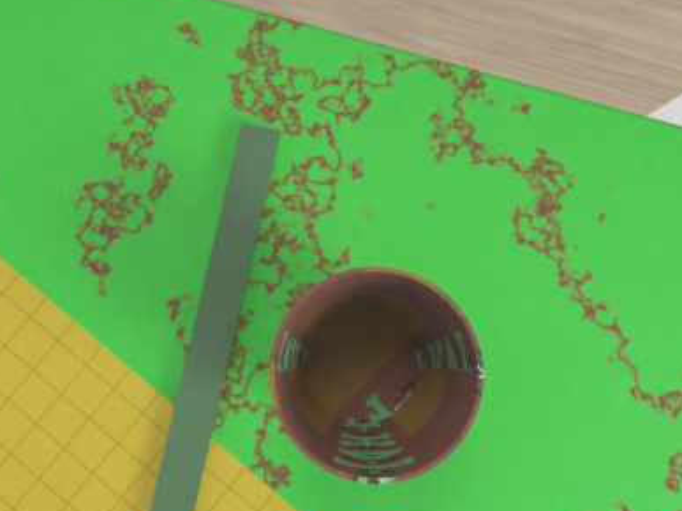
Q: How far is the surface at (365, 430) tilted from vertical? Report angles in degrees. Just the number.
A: 15
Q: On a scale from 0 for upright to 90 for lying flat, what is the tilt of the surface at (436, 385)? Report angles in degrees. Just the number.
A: 13
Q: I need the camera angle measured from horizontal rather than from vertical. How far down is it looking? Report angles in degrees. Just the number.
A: 84
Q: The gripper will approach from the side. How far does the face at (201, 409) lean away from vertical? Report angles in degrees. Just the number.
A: 90
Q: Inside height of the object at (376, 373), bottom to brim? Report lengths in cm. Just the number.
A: 5.0
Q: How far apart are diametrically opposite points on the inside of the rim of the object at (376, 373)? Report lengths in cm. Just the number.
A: 5.5
